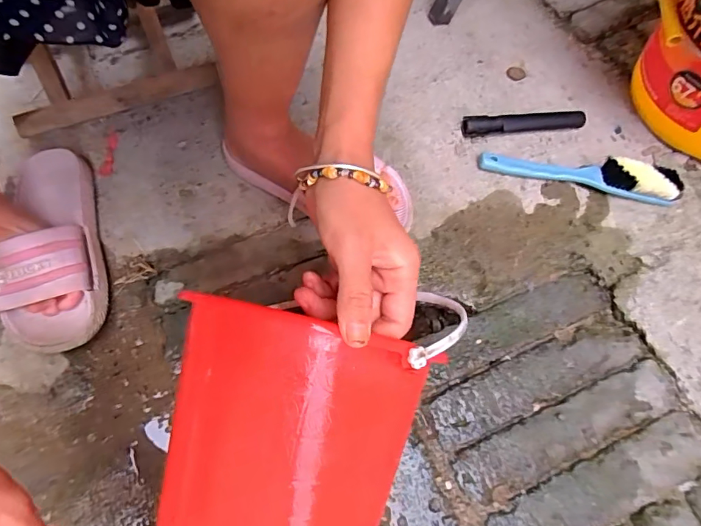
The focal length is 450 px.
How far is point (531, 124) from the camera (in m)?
0.558
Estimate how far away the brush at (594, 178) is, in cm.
53.7
